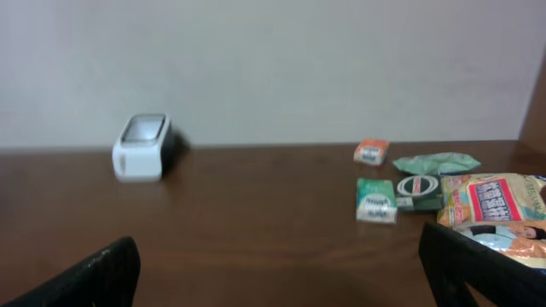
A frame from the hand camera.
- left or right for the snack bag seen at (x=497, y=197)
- right
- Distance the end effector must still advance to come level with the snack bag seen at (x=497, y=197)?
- 9.0in
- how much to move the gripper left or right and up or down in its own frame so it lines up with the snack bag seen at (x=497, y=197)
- right: 11.5in / down: 5.1in
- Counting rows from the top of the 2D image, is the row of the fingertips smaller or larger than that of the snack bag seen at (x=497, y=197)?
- larger
